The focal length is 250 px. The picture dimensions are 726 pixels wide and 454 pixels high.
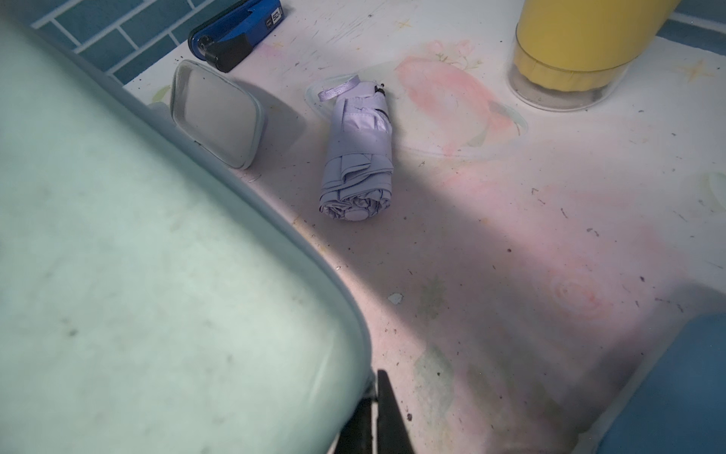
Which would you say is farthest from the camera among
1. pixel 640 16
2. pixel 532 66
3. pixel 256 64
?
pixel 256 64

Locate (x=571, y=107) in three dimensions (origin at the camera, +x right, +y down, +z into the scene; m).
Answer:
(0.212, -0.124, 0.264)

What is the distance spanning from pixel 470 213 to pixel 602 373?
14.5cm

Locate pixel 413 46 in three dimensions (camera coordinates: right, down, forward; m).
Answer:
(0.066, -0.243, 0.352)

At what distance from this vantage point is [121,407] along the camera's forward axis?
5.1 centimetres

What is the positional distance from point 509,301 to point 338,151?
0.196 meters

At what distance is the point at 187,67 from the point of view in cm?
33.8

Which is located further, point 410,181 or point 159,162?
point 410,181

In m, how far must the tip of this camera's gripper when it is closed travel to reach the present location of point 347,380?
0.038

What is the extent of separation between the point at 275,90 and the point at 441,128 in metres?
0.241

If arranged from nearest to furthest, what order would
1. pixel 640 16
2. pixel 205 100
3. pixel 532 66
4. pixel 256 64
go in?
pixel 640 16 < pixel 532 66 < pixel 205 100 < pixel 256 64

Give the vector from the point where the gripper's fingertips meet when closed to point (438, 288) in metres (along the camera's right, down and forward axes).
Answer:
(0.063, -0.008, 0.127)

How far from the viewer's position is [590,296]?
0.662ft

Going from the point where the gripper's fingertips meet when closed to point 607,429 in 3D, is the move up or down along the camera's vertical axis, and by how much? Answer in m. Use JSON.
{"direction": "down", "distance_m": 0.058}

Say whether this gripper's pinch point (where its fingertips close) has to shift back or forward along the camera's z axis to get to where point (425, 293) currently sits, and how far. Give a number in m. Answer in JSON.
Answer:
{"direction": "forward", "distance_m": 0.128}

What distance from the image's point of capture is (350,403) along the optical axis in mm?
65

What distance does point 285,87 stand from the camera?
1.192 ft

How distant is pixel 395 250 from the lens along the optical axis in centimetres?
24.2

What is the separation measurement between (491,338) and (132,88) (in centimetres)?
63.2

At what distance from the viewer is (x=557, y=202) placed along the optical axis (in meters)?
0.235

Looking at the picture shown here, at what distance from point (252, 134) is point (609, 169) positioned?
1.207 ft

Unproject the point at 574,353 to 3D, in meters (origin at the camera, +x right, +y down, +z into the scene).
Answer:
(0.154, 0.081, 0.189)

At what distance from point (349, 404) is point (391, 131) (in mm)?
249

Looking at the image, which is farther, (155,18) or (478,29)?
(155,18)

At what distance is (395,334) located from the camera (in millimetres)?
214

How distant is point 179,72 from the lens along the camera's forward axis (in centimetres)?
34.0

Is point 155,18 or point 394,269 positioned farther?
point 155,18
